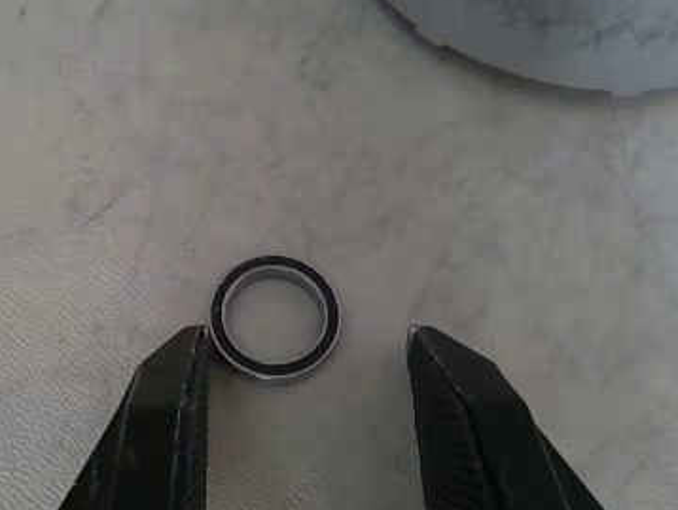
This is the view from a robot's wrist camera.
Tell me how far it is between the surface at x=303, y=425 and the surface at x=559, y=355.
Answer:
I get 4.0 cm.
What's the distance to the surface at x=303, y=425 from the camera position?
Answer:
Maybe 10.7 cm.
Find the depth of the surface at x=224, y=103.
Answer:
The depth is 13.2 cm.
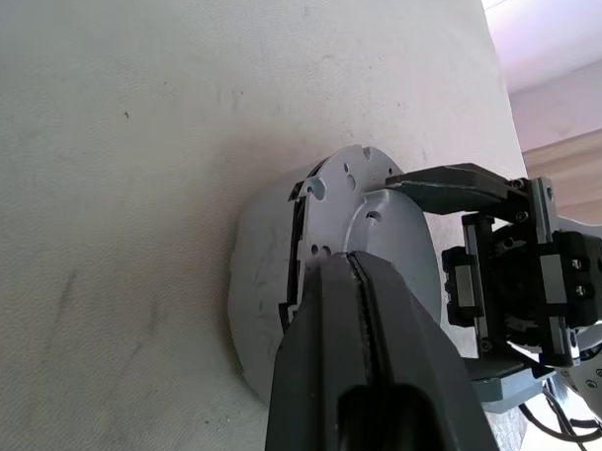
Tell me how far it is between the lid near x=335, y=203 and the surface at x=185, y=304.
Answer:
I get 5.5 cm.
What's the distance to the surface at x=185, y=304 from the camera position?
Answer:
Maybe 11.9 cm.
Find the depth of the lid near x=335, y=203.
Answer:
The depth is 11.8 cm.
